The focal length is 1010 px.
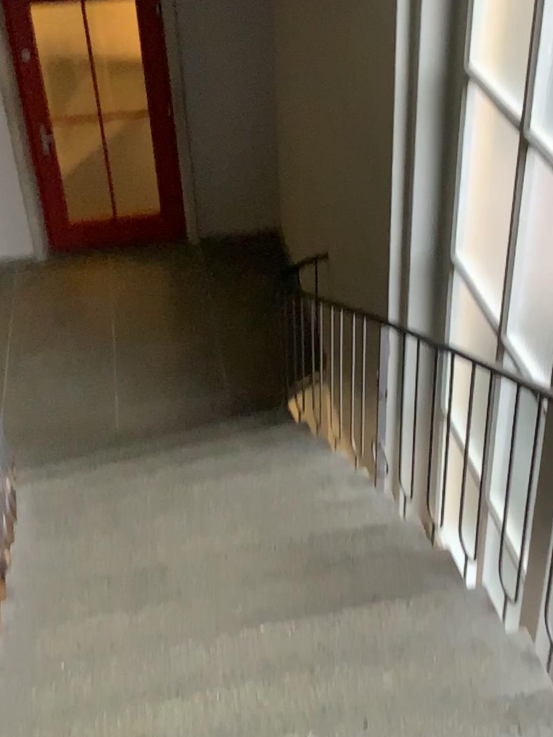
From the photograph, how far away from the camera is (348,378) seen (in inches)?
189

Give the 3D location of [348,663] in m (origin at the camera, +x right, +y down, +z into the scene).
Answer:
(0.21, 0.84, 2.99)

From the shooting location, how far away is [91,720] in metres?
2.85

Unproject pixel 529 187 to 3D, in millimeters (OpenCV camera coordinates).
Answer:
(880, -629, 3461)

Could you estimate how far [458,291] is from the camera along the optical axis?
4.57m

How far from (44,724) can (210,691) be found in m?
0.46

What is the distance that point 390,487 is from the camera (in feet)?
14.3

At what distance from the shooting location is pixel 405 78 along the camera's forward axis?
14.0ft

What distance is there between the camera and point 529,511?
2.97m

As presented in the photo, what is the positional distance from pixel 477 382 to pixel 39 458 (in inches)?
98.3

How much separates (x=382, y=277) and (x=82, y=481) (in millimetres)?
1697

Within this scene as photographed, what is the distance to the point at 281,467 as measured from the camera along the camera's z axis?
483 cm

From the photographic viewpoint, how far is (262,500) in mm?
4445

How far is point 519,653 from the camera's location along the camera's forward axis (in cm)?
296

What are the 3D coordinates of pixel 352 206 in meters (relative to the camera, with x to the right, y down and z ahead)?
(0.37, -0.78, 4.84)
